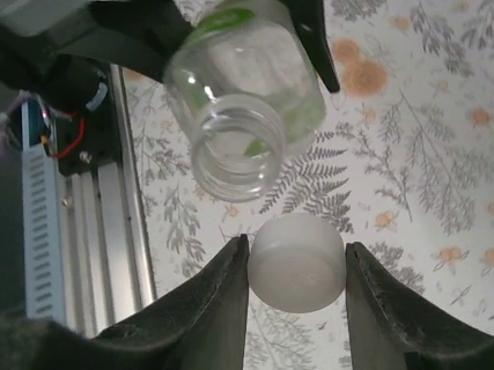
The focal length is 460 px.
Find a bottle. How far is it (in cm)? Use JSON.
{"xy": [247, 98], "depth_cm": 14.9}
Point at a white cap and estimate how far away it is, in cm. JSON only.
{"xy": [297, 258], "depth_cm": 13.9}
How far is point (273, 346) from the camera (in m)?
0.38
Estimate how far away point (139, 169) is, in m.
0.48
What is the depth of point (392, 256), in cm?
38.8
